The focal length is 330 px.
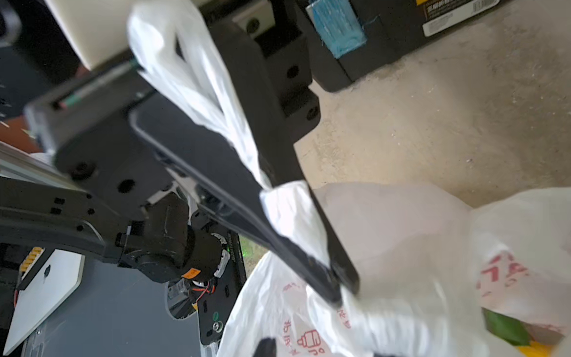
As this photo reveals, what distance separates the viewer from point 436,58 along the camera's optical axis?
400 mm

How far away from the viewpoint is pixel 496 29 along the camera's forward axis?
36.8 cm

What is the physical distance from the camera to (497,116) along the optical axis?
33.0 centimetres

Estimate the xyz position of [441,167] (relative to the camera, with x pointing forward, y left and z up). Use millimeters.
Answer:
(344, -168, 11)

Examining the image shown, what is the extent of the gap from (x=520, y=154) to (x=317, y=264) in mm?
305

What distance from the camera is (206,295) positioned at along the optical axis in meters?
0.461

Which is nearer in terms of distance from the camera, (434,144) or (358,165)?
(434,144)

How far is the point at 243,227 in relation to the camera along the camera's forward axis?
132 mm

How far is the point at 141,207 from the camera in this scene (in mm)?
144

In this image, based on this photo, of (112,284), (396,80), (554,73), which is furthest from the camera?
(112,284)

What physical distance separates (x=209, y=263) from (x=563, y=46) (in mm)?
467

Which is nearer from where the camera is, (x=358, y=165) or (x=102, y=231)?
(x=102, y=231)

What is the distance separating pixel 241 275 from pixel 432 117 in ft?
1.010

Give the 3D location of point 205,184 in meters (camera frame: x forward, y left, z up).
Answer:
(0.098, 0.023, -0.002)

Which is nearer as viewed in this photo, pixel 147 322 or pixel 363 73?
pixel 363 73

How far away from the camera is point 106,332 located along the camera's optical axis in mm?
579

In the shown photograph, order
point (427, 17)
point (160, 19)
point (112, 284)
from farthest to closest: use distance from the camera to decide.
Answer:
1. point (112, 284)
2. point (427, 17)
3. point (160, 19)

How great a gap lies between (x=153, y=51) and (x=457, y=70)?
385 millimetres

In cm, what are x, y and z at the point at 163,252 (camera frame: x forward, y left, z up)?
(38.9, 13.9, -7.9)

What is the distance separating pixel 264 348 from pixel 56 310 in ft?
2.638

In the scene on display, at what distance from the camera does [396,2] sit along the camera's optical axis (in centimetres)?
36.0

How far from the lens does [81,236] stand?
0.342m

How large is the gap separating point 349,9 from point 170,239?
0.321 metres
